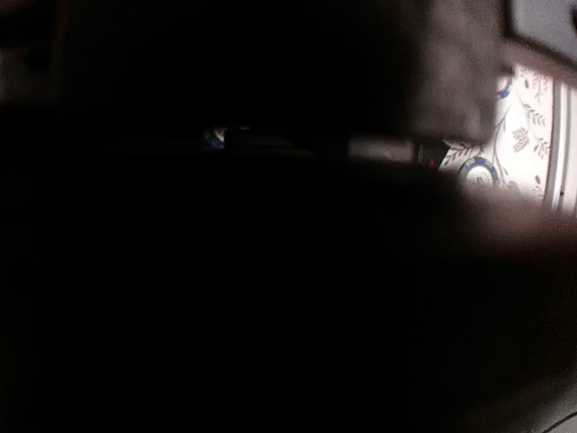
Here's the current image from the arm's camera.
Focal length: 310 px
Q: what depth is the spot at (525, 142) at
[centimetres] Round it.
A: ~21 cm
Q: what depth is the spot at (525, 90) at
[centimetres] Round it.
A: ~20 cm
Q: what depth is the spot at (501, 150) at
[centimetres] Round it.
A: ~21 cm
Q: what depth is the spot at (536, 109) at
[centimetres] Round it.
A: ~20 cm
Q: what depth is the spot at (541, 183) at
[centimetres] Round it.
A: ~21 cm
Q: what depth is the spot at (531, 157) at
[centimetres] Round it.
A: ~21 cm
